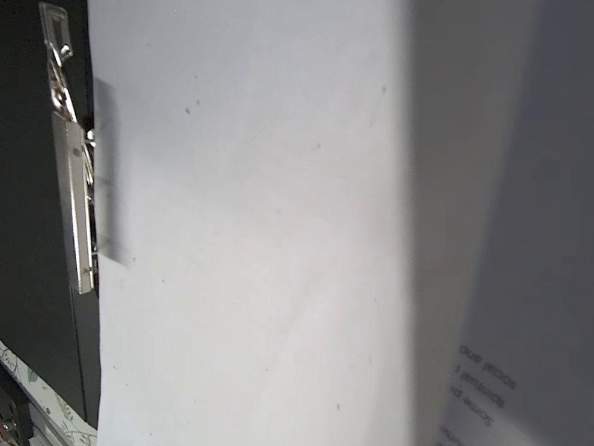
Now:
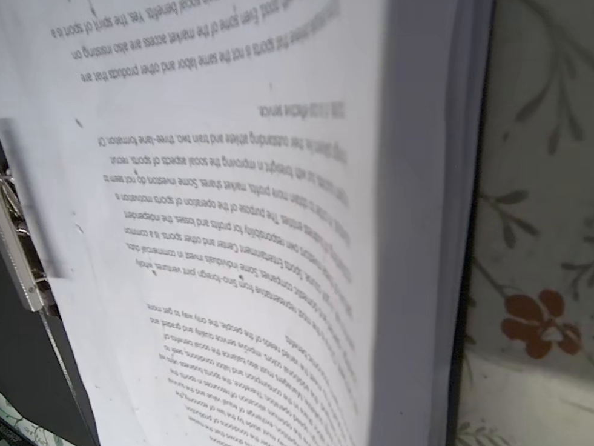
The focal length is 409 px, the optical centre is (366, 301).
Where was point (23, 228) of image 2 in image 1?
[91, 199]
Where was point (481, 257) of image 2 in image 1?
out of view
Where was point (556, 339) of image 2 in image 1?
out of view
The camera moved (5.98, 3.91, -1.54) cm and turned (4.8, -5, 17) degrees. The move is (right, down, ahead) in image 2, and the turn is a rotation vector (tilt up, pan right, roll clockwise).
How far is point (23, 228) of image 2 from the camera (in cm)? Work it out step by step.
Same point in image 1: (91, 199)
Lens distortion: small, but non-square pixels can throw off triangulation
Depth by eye ≈ 19.2 cm
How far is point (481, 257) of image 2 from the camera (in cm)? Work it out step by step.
Same point in image 1: out of view, so can't triangulate
Depth by eye ≈ 10.3 cm
